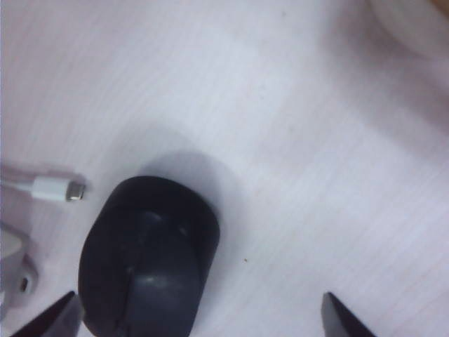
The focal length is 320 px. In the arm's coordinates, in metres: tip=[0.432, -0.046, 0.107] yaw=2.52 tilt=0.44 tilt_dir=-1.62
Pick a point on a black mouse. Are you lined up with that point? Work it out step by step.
Black mouse: pixel (151, 241)
Spot straight below the gripper: (246, 224)
Error right in the picture ≈ -0.035 m
Error up in the picture ≈ 0.001 m
Picture right, in the arm's axes = (cos(yaw), sin(yaw)) = (cos(2.52), sin(2.52)) = (-0.813, 0.582)
Picture up, in the arm's axes = (-sin(yaw), cos(yaw)) = (-0.582, -0.813)
Move = error right × picture right + error up × picture up = -0.035 × (-0.813, 0.582) + 0.001 × (-0.582, -0.813) = (0.028, -0.021) m
Target = tip + move = (0.432, -0.046) + (0.028, -0.021) = (0.460, -0.067) m
Length of the move = √(0.028² + (-0.021)²) = 0.035 m
Lined up (within 0.02 m)? 0.035 ≥ 0.02, so no
